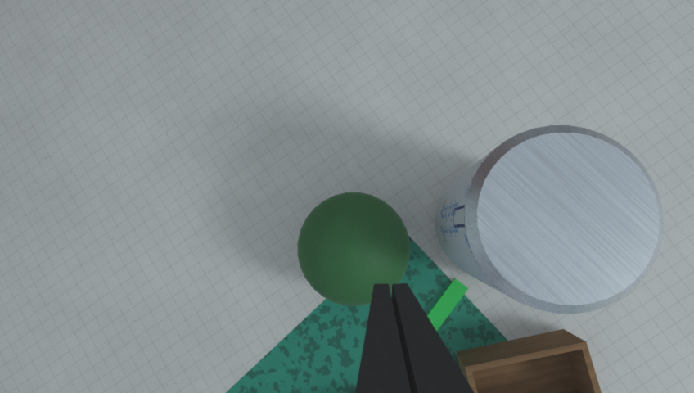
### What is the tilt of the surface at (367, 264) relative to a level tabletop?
23°.

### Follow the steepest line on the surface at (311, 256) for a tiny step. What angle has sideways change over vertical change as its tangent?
52°.

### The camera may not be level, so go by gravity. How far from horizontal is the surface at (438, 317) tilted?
0°.

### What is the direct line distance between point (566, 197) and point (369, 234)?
92 mm.

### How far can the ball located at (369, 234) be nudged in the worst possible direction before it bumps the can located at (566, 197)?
20 mm.

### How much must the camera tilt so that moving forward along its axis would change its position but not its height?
82°.

